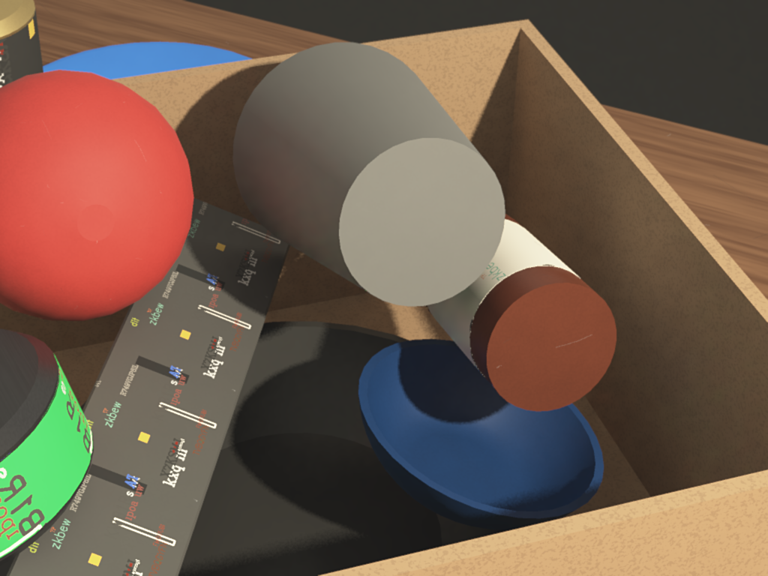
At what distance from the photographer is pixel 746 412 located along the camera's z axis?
49.3 centimetres

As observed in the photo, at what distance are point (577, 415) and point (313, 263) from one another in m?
0.155

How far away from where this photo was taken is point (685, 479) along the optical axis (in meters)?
0.545

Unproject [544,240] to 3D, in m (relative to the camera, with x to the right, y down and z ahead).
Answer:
(0.064, -0.019, 0.631)

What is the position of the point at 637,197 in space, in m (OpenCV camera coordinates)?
(0.087, -0.031, 0.541)

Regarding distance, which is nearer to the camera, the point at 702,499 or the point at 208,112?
the point at 702,499

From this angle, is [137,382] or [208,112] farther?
[208,112]

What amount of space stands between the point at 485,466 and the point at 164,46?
353 millimetres

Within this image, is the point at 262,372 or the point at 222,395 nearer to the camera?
the point at 222,395

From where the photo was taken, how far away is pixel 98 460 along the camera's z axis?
46.4cm

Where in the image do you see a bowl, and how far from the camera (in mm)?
(473, 440), 546 mm

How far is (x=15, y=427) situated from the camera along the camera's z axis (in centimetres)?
42.0

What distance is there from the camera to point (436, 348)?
0.548 metres

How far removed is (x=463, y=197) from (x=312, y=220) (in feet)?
0.159

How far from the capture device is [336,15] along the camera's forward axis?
114.00 inches

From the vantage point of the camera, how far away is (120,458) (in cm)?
46.8

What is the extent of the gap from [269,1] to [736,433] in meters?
2.522

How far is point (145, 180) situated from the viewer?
0.485 metres
